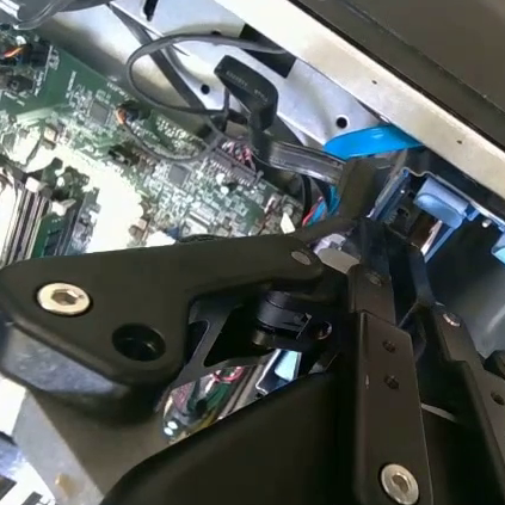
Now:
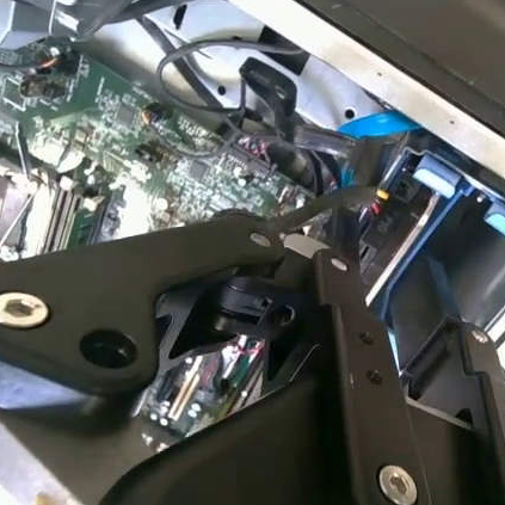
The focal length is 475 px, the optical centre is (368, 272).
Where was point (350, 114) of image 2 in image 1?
[342, 122]
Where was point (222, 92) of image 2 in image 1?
[205, 91]
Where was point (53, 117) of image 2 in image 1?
[19, 112]
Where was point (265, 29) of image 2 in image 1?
[245, 25]
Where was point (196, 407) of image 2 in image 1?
[172, 425]
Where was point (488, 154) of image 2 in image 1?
[500, 179]
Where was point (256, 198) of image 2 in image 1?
[239, 207]
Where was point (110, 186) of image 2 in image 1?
[82, 189]
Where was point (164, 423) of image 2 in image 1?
hidden
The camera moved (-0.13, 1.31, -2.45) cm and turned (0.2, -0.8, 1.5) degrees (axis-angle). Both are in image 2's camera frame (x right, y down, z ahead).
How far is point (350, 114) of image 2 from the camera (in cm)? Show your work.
Same point in image 1: (342, 122)
Lens distortion: small
Without the rotation = (342, 122) rotated by (-0.2, 0.8, -1.5) degrees = (345, 125)
Shift in y = 125 - 114 = 11 px
Pixels from centre = 125 - 272 = -147 px
Depth = (focal length * move down - pixels from centre * move ahead) / shift = (475 * 1.31 - (-147) * (-2.45)) / 11 = (622.25 - 360.15) / 11 = 262.1 / 11 = 23.8 cm
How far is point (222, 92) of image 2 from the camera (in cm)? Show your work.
Same point in image 1: (205, 91)
Lens distortion: small
Without the rotation = (205, 91) rotated by (-0.2, 0.8, -1.5) degrees = (208, 98)
Shift in x = 208 - 222 = -14 px
Pixels from centre = 208 - 368 = -160 px
Depth = (focal length * move right - pixels from centre * move ahead) / shift = (475 * (-0.13) - (-160) * (-2.45)) / (-14) = (-61.75 - 392) / (-14) = -453.75 / (-14) = 32.4 cm
